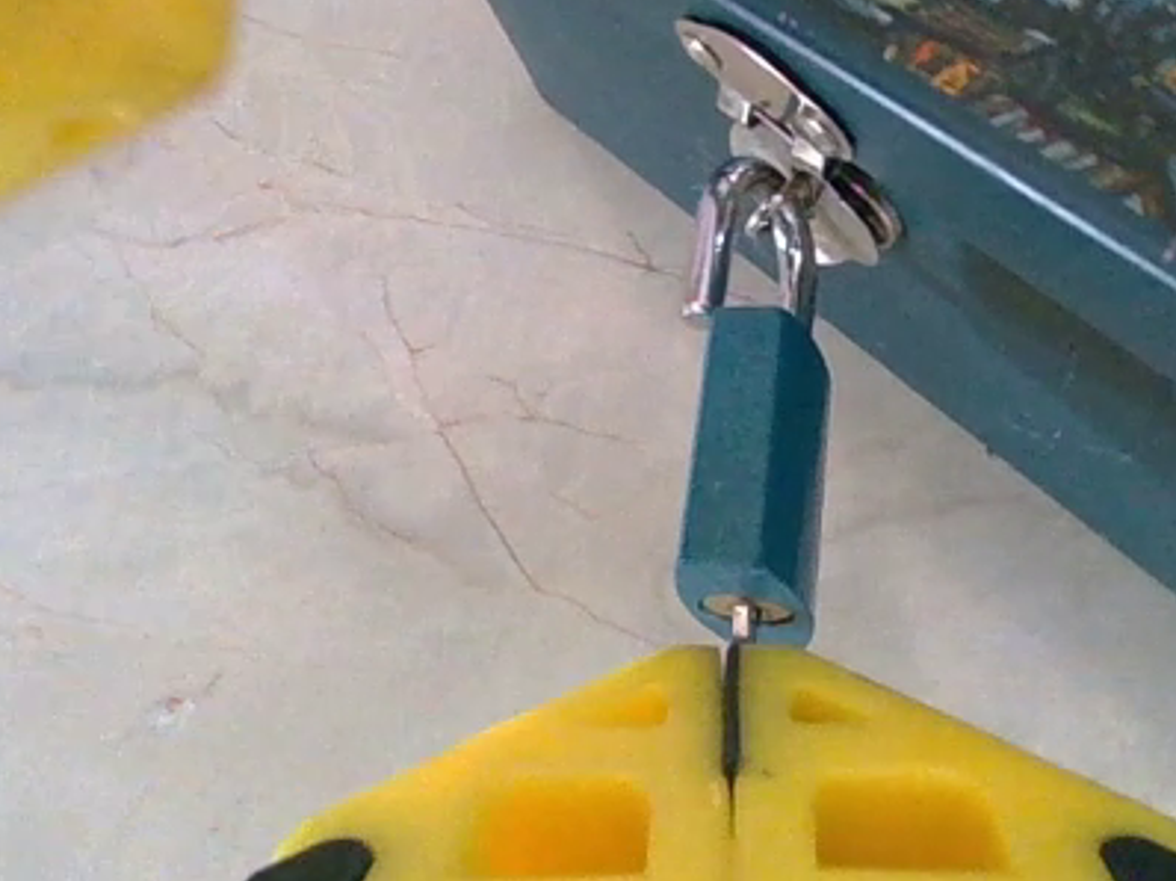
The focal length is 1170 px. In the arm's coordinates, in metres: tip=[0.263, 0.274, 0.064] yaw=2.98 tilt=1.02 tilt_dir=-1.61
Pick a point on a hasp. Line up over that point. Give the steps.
Hasp: pixel (781, 125)
Where the gripper would land: (821, 802)
Offset right in the picture ≈ 0.007 m (measured parallel to the ground, though from here the point appears left of the landing spot)
Offset up in the picture ≈ 0.051 m
Picture right, in the arm's axes = (cos(yaw), sin(yaw)) = (cos(2.98), sin(2.98)) = (-0.987, 0.161)
Picture up, in the arm's axes = (-sin(yaw), cos(yaw)) = (-0.161, -0.987)
Move = offset right × picture right + offset up × picture up = 0.007 × (-0.987, 0.161) + 0.051 × (-0.161, -0.987) = (-0.015, -0.049) m
Goal = tip + move = (0.263, 0.274) + (-0.015, -0.049) = (0.248, 0.225) m
Distance to move = √((-0.015)² + (-0.049)²) = 0.051 m
Already lined up (within 0.02 m)? 0.051 ≥ 0.02, so no
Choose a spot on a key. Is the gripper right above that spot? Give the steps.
Key: pixel (734, 651)
Where the gripper would land: (821, 802)
Offset right in the picture ≈ 0.001 m
Offset up in the picture ≈ 0.003 m
Picture right, in the arm's axes = (cos(yaw), sin(yaw)) = (cos(2.98), sin(2.98)) = (-0.987, 0.161)
Picture up, in the arm's axes = (-sin(yaw), cos(yaw)) = (-0.161, -0.987)
Move = offset right × picture right + offset up × picture up = 0.001 × (-0.987, 0.161) + 0.003 × (-0.161, -0.987) = (-0.001, -0.003) m
Goal = tip + move = (0.263, 0.274) + (-0.001, -0.003) = (0.262, 0.271) m
Distance to move = √((-0.001)² + (-0.003)²) = 0.003 m
Lined up (within 0.02 m)? 0.003 < 0.02, so yes
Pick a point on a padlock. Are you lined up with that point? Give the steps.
Padlock: pixel (757, 465)
Where the gripper would land: (821, 802)
Offset right in the picture ≈ 0.003 m
Offset up in the picture ≈ 0.019 m
Picture right, in the arm's axes = (cos(yaw), sin(yaw)) = (cos(2.98), sin(2.98)) = (-0.987, 0.161)
Picture up, in the arm's axes = (-sin(yaw), cos(yaw)) = (-0.161, -0.987)
Move = offset right × picture right + offset up × picture up = 0.003 × (-0.987, 0.161) + 0.019 × (-0.161, -0.987) = (-0.006, -0.018) m
Goal = tip + move = (0.263, 0.274) + (-0.006, -0.018) = (0.257, 0.256) m
Distance to move = √((-0.006)² + (-0.018)²) = 0.019 m
Lined up (within 0.02 m)? 0.019 < 0.02, so yes
